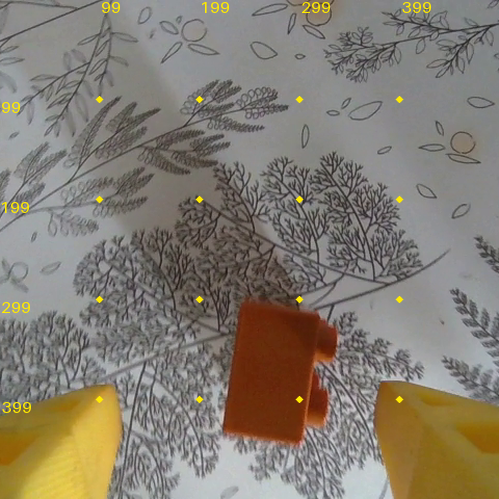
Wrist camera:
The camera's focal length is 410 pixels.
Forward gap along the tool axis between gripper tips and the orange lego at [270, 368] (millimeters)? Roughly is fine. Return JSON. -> {"answer_mm": 5}
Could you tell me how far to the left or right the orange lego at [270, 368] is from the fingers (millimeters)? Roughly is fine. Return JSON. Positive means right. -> {"right_mm": 5}
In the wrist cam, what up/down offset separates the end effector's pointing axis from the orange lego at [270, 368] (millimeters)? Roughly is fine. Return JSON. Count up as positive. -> {"up_mm": 6}
